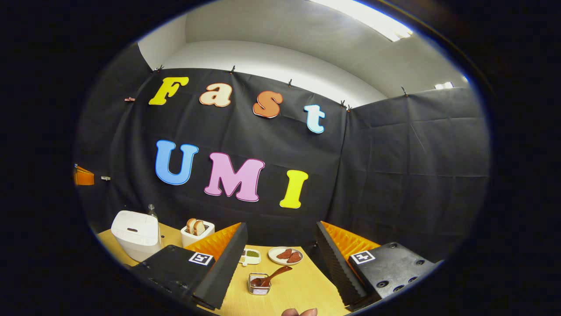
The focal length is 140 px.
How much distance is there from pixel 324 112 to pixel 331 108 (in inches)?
5.35

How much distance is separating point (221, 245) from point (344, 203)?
99.2 cm

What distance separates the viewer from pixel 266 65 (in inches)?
41.22

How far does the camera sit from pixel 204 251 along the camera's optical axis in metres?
0.076

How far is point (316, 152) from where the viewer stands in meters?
1.041

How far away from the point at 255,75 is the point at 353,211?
1.434 metres

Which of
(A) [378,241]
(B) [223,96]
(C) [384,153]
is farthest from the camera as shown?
(B) [223,96]

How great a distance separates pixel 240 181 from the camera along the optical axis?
0.849 m

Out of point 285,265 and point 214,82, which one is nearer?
point 285,265

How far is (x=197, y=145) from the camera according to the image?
0.795m

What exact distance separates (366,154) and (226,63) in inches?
57.22

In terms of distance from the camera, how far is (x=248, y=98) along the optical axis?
0.940m

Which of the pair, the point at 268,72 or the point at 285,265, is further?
the point at 268,72

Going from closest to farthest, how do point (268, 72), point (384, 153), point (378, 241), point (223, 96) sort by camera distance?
point (378, 241), point (384, 153), point (223, 96), point (268, 72)

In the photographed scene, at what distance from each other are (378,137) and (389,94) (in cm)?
170.9

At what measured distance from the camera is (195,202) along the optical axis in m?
0.750

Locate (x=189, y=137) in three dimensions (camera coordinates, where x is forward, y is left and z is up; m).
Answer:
(0.780, 0.612, 0.182)

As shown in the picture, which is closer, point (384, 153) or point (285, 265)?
point (285, 265)

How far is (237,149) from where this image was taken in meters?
0.867

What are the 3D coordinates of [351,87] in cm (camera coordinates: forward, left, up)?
(147.3, -95.7, 112.9)

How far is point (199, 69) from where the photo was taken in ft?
2.562

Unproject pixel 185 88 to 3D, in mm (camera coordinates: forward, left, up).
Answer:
(750, 745, 635)

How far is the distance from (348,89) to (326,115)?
805 millimetres
